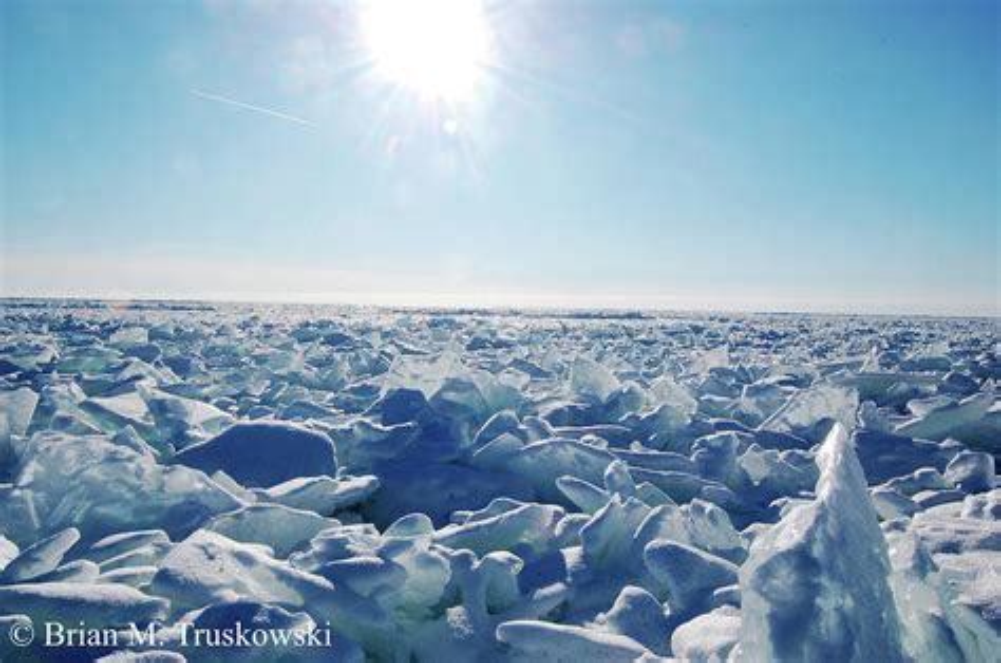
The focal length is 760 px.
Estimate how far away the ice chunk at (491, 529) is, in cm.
225.0
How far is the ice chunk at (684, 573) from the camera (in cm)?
189.5
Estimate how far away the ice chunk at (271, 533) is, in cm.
220.7
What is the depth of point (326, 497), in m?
2.619
